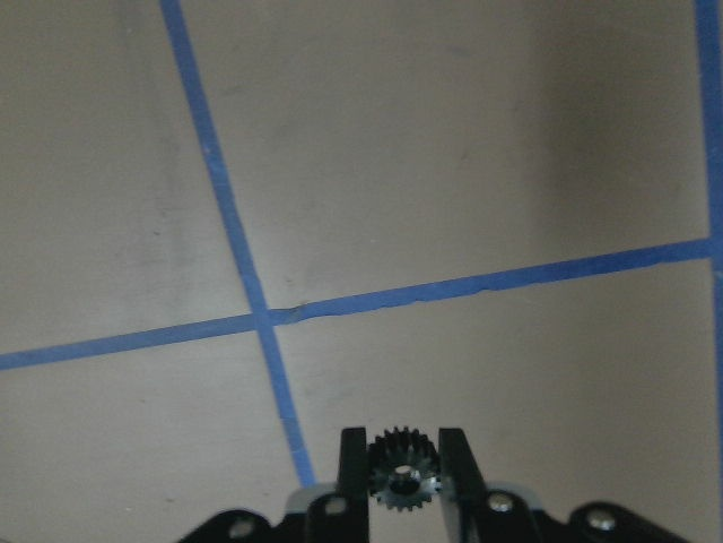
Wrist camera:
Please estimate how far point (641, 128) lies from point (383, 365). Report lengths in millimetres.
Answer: 176
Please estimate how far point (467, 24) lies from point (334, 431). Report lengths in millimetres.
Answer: 228
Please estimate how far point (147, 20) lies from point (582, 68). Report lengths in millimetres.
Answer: 209
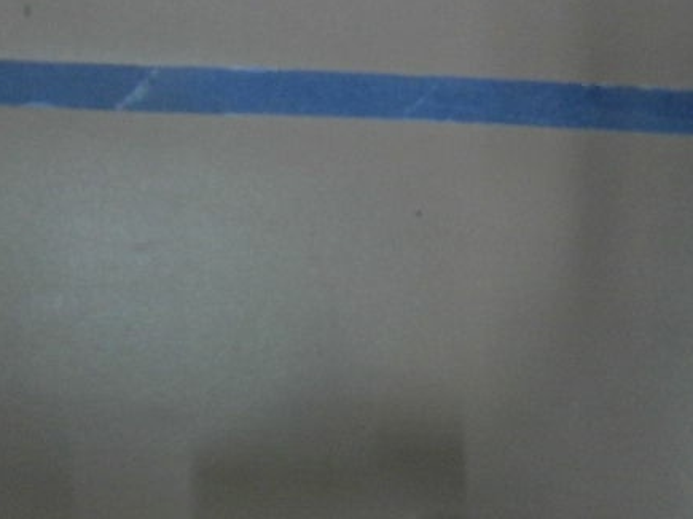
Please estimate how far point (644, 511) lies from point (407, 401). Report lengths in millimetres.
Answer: 62
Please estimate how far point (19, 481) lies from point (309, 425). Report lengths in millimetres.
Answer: 68
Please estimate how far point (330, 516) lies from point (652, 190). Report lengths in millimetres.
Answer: 105
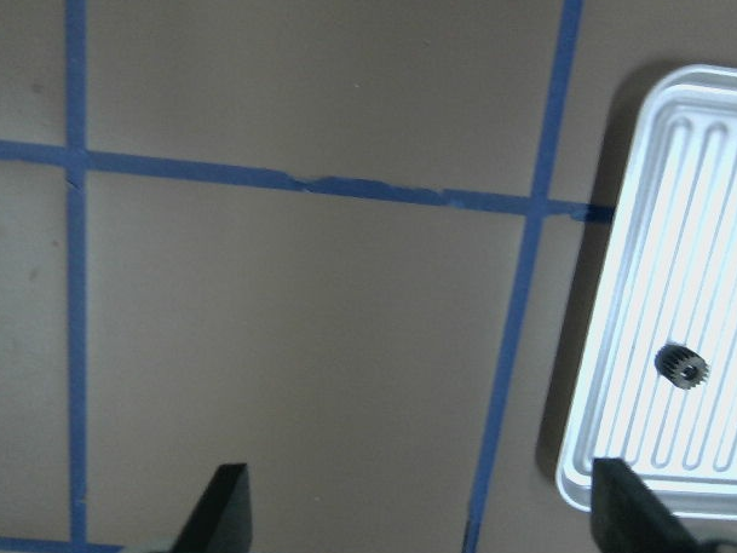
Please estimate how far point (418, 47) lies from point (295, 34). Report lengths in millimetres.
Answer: 60
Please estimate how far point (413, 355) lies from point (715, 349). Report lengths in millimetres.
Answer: 178
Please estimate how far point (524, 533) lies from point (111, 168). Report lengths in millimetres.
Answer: 325
